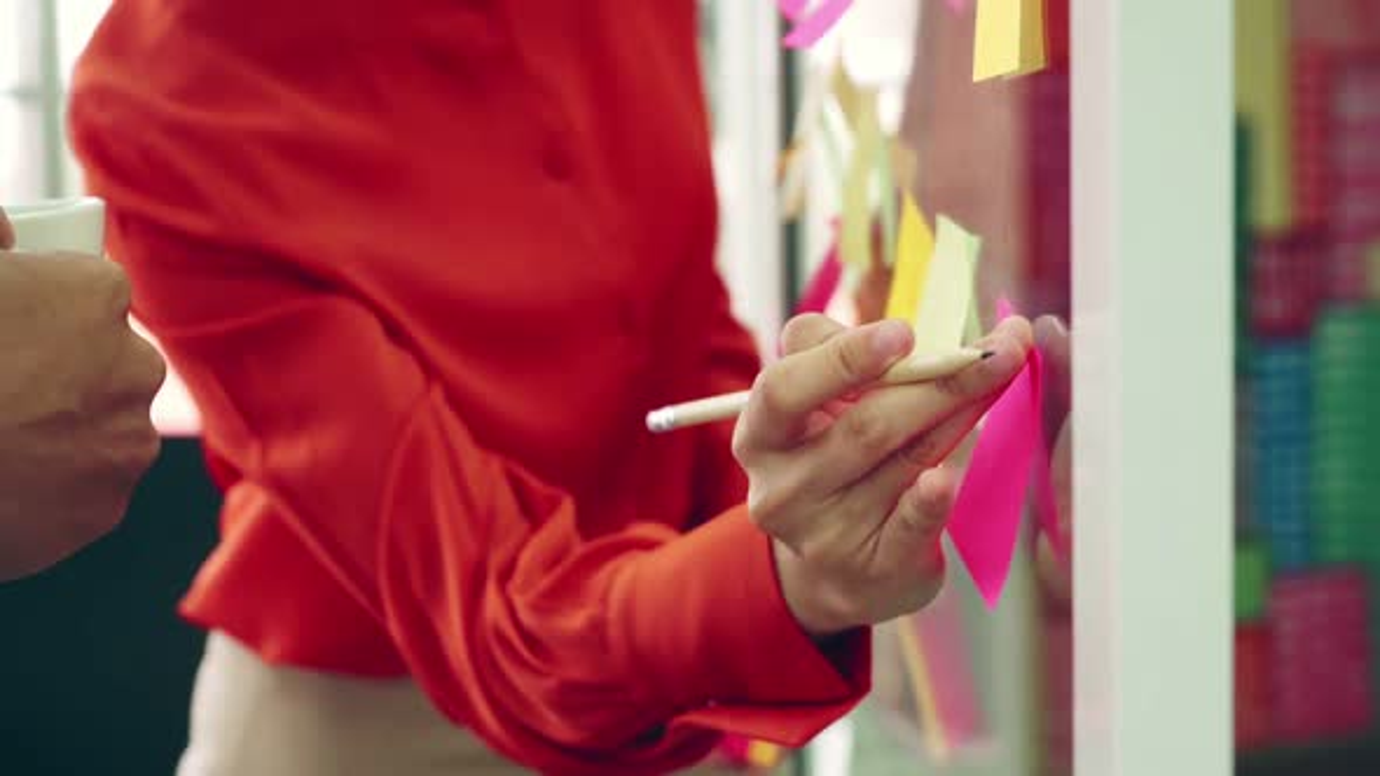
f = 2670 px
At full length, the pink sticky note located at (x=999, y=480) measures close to 11.3 cm.
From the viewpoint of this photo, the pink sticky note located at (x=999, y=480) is 101.9 cm away.
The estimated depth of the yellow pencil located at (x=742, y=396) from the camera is 98.4 cm.
